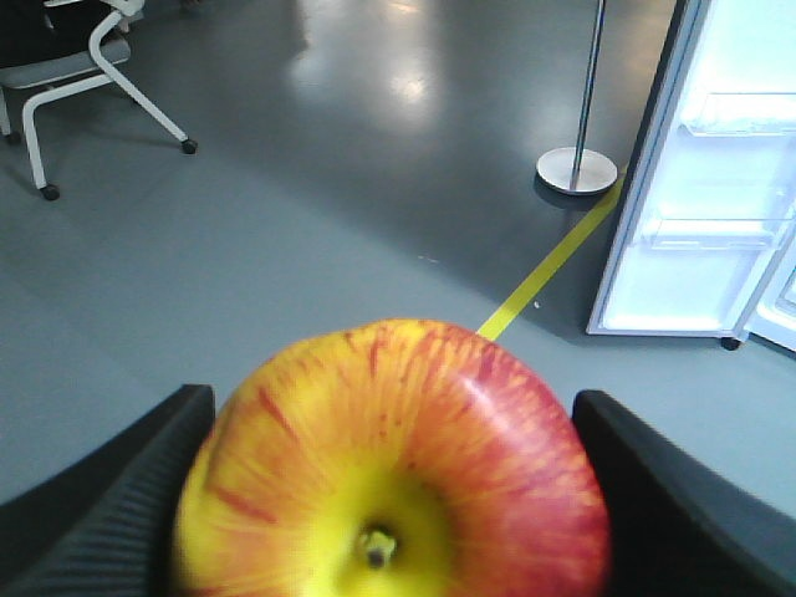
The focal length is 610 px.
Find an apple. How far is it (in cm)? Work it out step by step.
Position in the image: (393, 459)
Edge pixels: (197, 458), (586, 458)
Size in pixels = 586 - 197 = 389 px
Actual size ≈ 6.0 cm
Depth = focal length × actual size / size in pixels = 610 × 6.0 / 389 = 9.4 cm
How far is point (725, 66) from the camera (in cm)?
105.9
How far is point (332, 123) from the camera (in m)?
2.506
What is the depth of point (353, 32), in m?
3.172
